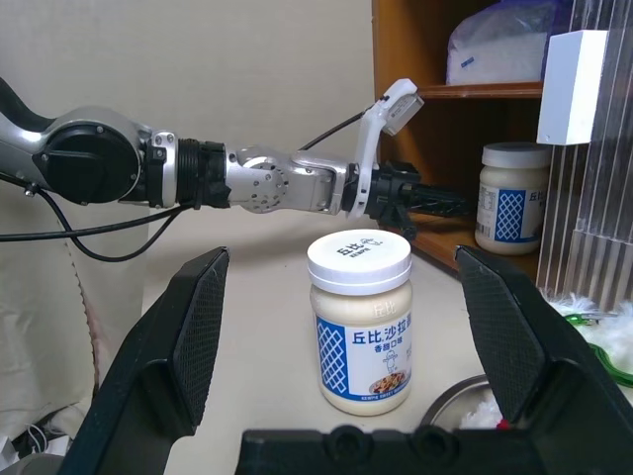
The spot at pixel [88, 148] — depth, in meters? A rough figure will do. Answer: 0.27 meters
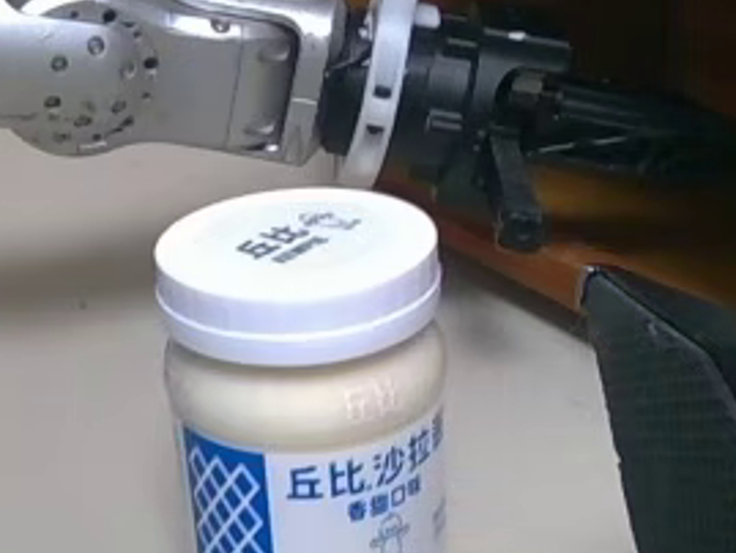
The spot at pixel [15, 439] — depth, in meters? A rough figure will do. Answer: 0.32 meters
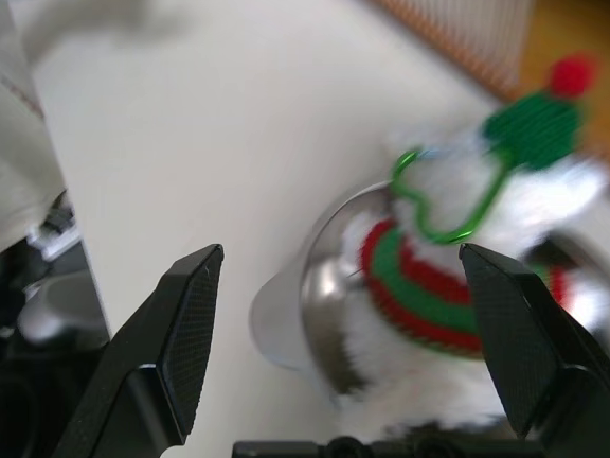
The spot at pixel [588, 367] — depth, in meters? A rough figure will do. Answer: 0.07 meters
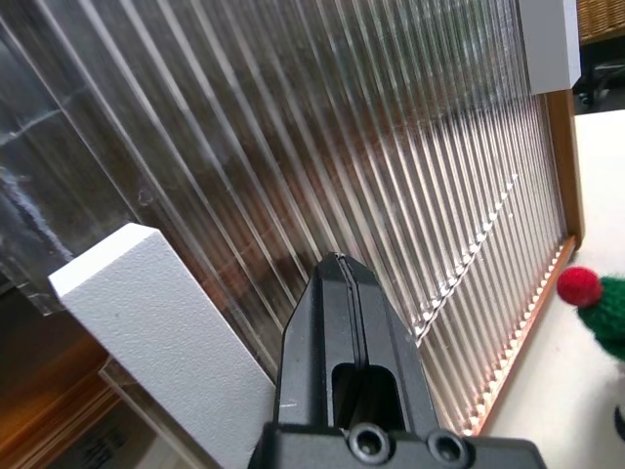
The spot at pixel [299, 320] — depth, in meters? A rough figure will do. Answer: 0.08 meters
